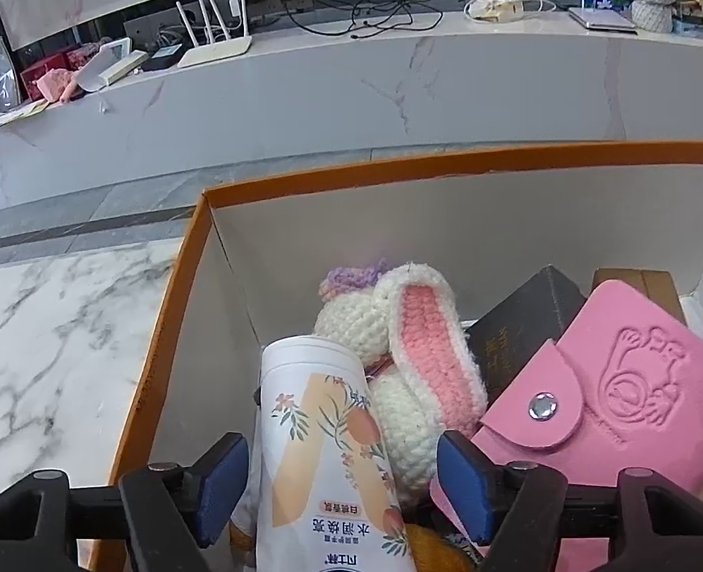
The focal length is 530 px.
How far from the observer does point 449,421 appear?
174mm

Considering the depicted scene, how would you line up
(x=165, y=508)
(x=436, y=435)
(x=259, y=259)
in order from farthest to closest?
(x=259, y=259) → (x=436, y=435) → (x=165, y=508)

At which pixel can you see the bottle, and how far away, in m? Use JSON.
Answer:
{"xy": [325, 467], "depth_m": 0.153}

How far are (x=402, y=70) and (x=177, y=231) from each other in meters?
0.659

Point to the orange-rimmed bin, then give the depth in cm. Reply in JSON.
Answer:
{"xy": [160, 369], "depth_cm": 16.9}

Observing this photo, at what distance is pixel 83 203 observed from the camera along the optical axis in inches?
55.71

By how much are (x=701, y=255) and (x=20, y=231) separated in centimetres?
166.7

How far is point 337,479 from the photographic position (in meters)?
0.152

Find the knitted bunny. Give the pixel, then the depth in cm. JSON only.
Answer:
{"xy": [414, 354], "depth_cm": 19.9}

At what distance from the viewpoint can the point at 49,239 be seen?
4.269ft

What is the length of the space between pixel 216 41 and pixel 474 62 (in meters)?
0.697

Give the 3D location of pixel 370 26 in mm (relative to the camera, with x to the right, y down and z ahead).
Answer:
(49, -661, 1228)

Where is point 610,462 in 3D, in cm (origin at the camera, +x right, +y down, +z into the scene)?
(8.0, 5.3, 14.2)

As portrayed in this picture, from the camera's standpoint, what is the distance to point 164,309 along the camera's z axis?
18.2cm

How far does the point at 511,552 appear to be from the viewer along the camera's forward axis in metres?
0.069

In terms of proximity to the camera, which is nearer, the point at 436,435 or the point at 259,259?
the point at 436,435

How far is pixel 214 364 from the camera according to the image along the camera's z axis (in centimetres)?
22.1

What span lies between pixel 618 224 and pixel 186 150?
130.4 centimetres

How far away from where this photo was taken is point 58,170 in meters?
1.416

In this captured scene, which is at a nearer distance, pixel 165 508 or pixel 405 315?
pixel 165 508
